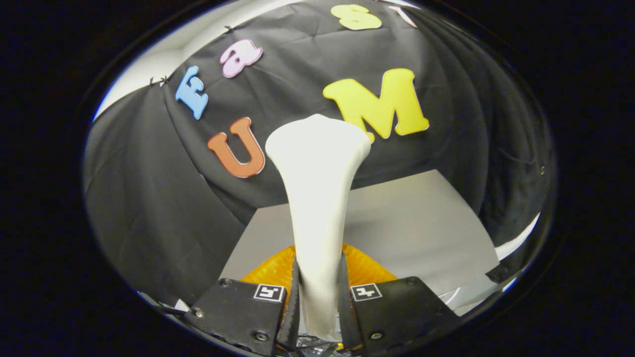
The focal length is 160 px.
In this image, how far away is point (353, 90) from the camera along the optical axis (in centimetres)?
48.1

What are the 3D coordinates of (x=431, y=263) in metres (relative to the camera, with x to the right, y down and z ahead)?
(0.158, 0.135, 0.157)

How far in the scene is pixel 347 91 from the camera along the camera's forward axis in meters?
0.483

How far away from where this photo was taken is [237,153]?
0.642m

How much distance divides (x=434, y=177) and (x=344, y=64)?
1.703 ft

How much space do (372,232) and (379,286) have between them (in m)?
0.211

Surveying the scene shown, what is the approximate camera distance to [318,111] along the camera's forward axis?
1.755 ft

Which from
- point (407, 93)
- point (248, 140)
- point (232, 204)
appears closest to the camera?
point (407, 93)

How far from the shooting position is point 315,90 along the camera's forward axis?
48.6 cm

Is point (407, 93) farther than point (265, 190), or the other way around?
point (265, 190)

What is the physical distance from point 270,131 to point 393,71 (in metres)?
0.563

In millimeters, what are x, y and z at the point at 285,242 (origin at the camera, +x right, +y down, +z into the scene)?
(-75, 145, 300)

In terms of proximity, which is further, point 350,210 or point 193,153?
point 193,153

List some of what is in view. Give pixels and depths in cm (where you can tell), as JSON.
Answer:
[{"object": "orange garment", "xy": [364, 270], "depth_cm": 9.0}, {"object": "grey table", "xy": [421, 223], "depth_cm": 23.2}, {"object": "garment steamer", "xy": [317, 198]}]

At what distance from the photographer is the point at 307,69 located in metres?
0.431

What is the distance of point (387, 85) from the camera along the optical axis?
0.450 meters

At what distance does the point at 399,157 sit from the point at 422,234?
48.2 centimetres

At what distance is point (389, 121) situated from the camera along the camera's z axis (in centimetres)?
53.4
